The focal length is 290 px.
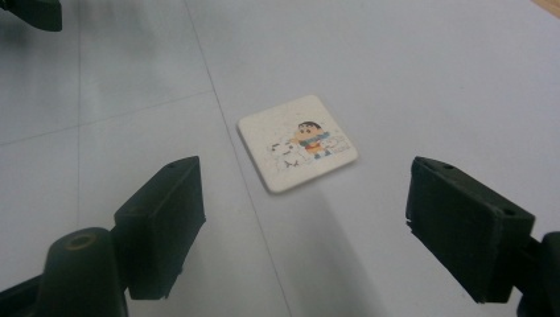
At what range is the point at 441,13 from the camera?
0.25 metres

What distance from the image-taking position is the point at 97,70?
214mm

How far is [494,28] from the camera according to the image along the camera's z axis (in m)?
0.24

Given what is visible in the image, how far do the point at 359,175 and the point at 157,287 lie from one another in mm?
125

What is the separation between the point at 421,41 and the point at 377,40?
36 mm

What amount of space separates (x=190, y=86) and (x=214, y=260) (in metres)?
0.12

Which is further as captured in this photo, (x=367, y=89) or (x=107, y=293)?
(x=367, y=89)

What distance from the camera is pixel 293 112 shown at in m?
0.18

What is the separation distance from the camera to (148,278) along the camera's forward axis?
68 mm

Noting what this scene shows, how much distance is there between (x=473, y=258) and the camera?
0.07 metres

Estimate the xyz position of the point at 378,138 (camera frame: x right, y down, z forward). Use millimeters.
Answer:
(62, -12, 179)

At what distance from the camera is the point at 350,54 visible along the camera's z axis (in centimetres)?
22.1

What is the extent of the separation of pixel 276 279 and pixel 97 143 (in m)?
0.14

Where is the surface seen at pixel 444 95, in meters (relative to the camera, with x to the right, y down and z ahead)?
(0.114, -0.043, 0.197)

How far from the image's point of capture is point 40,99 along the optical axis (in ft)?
0.65

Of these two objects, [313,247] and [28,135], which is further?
[28,135]

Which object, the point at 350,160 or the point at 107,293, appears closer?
the point at 107,293
